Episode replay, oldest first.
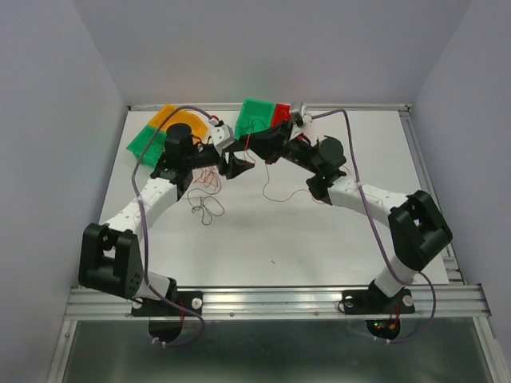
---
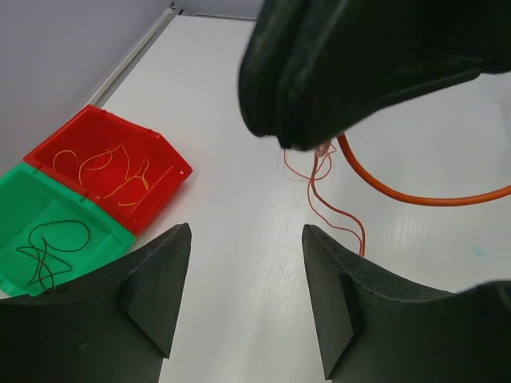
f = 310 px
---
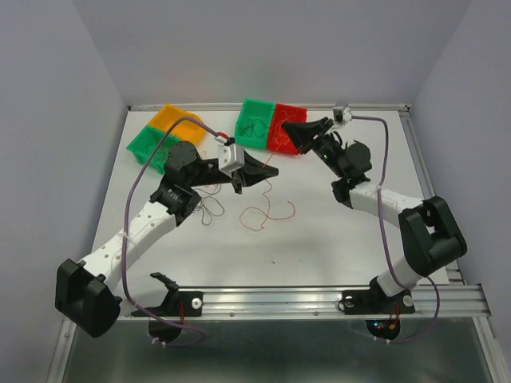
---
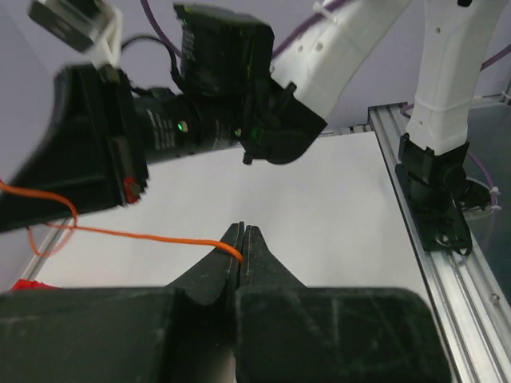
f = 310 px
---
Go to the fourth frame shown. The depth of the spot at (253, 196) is 65.3cm.
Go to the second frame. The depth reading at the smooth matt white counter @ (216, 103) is 55.4cm.
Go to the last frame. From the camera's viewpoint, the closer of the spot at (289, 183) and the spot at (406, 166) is the spot at (406, 166).
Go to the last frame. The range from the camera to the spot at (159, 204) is 69.3cm.
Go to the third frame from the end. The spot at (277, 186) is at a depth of 45.0cm.
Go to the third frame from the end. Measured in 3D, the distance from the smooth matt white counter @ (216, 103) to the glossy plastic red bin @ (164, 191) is 21.3cm.
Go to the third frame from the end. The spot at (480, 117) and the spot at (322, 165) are 27.3cm apart.
